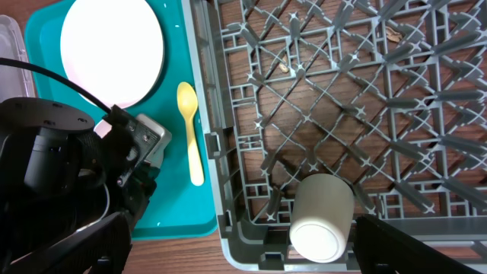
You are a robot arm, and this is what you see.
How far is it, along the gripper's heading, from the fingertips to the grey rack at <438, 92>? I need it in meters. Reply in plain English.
Looking down the gripper's axis, the fingertips are behind the grey rack at <438, 92> by 0.214 meters.
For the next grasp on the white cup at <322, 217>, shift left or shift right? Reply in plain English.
In the photo, the white cup at <322, 217> is found to the right of the gripper.
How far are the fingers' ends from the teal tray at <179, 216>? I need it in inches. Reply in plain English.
From the end effector fingertips to the teal tray at <179, 216> it is 13.7 inches.
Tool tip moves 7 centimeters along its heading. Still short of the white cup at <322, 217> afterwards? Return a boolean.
True
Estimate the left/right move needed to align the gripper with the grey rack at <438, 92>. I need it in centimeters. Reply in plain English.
With respect to the gripper tips, the lateral displacement of the grey rack at <438, 92> is 23.2 centimeters right.
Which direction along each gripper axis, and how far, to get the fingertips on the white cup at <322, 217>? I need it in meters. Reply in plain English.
The TCP reaches the white cup at <322, 217> after a tool-frame translation of 0.081 meters right, 0.107 meters down and 0.121 meters forward.
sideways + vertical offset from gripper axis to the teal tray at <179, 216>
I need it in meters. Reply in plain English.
To center the teal tray at <179, 216> on the tool axis, the gripper moves 0.104 meters left and 0.223 meters down.
